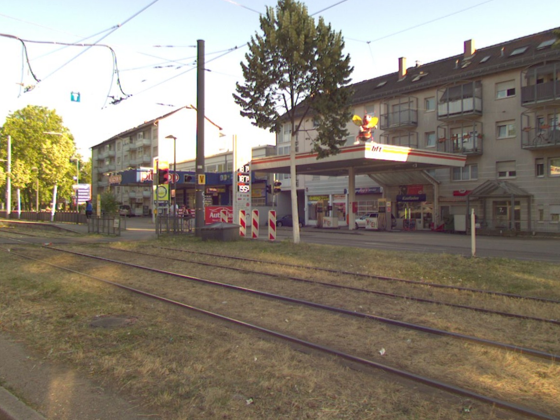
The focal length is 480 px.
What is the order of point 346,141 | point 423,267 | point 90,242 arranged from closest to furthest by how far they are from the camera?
point 423,267
point 346,141
point 90,242

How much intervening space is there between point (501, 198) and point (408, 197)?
808 cm

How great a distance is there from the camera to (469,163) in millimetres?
37594

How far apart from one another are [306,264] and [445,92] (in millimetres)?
31288

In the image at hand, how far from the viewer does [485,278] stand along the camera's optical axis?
30.4 feet

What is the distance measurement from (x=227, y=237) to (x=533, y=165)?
2591 centimetres

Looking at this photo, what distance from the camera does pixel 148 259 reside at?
13.5 meters

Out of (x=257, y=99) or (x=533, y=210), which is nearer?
(x=257, y=99)

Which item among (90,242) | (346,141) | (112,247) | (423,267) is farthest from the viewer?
(90,242)

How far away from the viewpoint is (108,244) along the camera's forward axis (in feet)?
61.9

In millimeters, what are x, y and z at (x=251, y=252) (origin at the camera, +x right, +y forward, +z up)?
(-899, 14983, -1273)

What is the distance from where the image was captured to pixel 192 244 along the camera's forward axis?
1769cm

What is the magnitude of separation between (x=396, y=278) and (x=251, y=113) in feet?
26.1

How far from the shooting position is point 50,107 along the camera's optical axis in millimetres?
71437

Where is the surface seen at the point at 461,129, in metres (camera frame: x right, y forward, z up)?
(13.96, 36.81, 6.04)

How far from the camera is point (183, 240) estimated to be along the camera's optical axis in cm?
1910

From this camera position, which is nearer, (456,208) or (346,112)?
(346,112)

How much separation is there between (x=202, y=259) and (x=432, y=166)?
1062 inches

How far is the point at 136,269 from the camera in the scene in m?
11.0

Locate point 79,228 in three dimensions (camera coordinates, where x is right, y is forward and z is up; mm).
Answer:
(-12480, 29588, -1099)

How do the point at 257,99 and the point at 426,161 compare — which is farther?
the point at 426,161

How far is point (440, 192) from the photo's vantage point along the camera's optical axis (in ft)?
130

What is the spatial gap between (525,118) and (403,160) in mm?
10922
